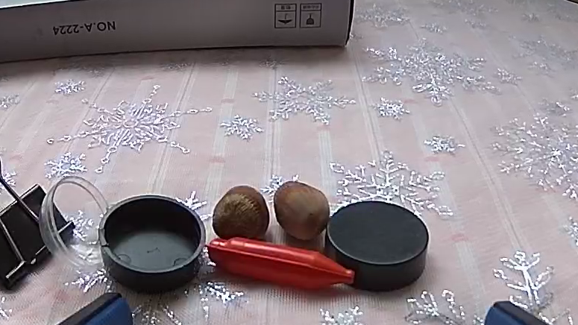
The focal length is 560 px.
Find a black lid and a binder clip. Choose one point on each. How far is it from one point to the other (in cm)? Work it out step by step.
Black lid: pixel (379, 238), depth ≈ 17.5 cm
Binder clip: pixel (6, 245), depth ≈ 16.1 cm
Gap in the image plane ≈ 12.1 cm
Depth gap = 17.5 − 16.1 = 1.4 cm
Total distance = √(gap in the image plane² + depth gap²) = √(12.1² + 1.4²) = 12.2 cm
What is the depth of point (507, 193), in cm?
21.2
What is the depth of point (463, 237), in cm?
19.1
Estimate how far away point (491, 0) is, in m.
0.418
